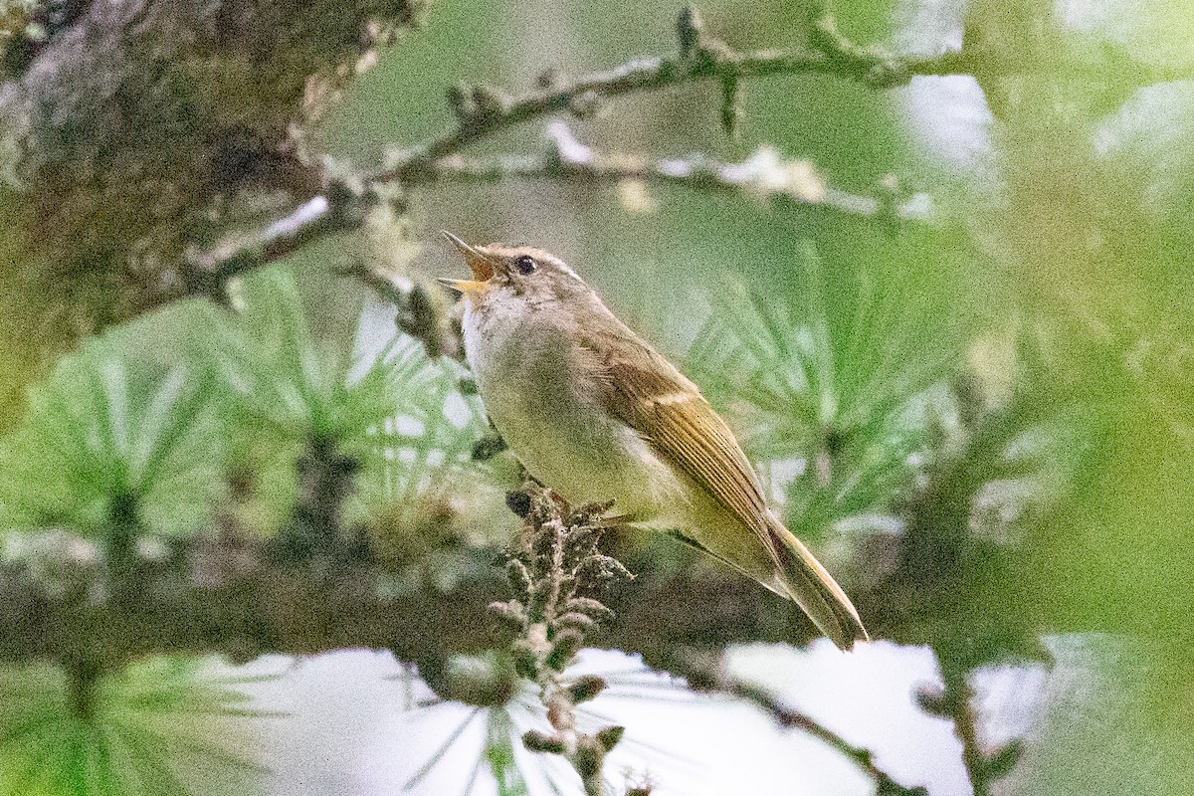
In camera coordinates, the spot at pixel (225, 559) has a depth of 11.1 inches.
Straight-line distance, the spot at pixel (183, 231) to the small bird at (622, 425): 3.5 inches.
Taking depth into account, the spot at pixel (558, 334) and the spot at pixel (225, 559) are 2.6 inches apart.
The small bird at (622, 425) sits 11.1 inches from the camera.
The depth at the spot at pixel (558, 334) is 11.3 inches.
The depth of the spot at pixel (1052, 208) is 10.5 inches.
The range from the camera to the spot at pixel (183, 231) is 12.1 inches.
